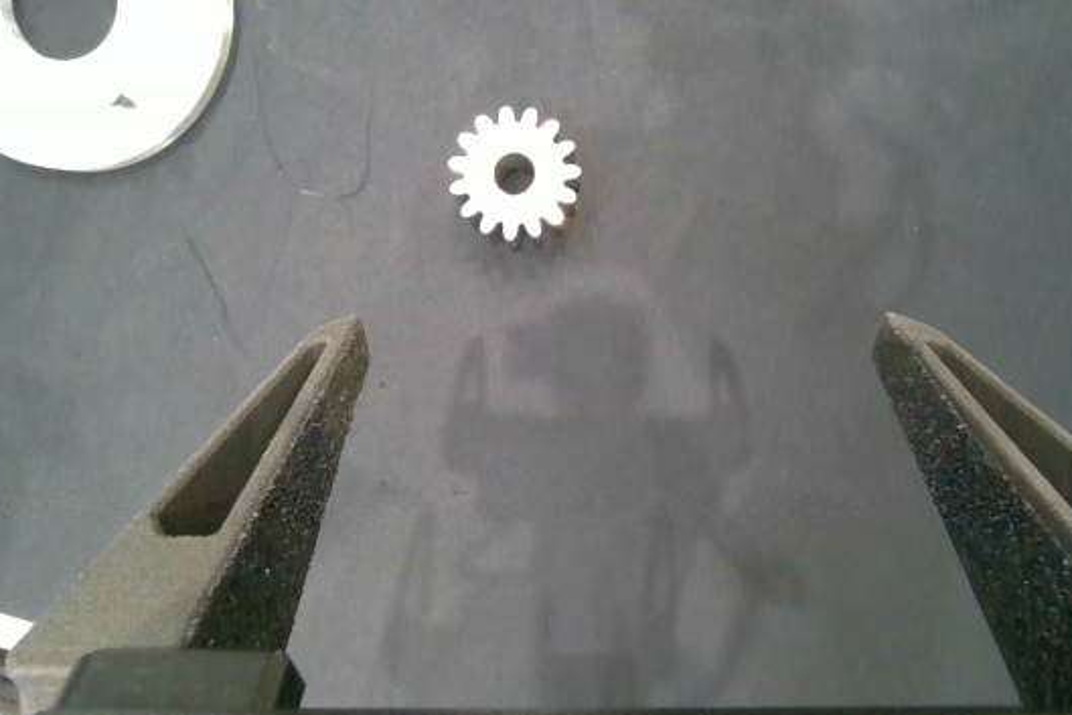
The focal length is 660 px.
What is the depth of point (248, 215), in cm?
28.4
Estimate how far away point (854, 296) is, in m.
0.278
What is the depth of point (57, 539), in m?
0.301
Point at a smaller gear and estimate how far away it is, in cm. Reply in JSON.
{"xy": [517, 183], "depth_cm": 26.9}
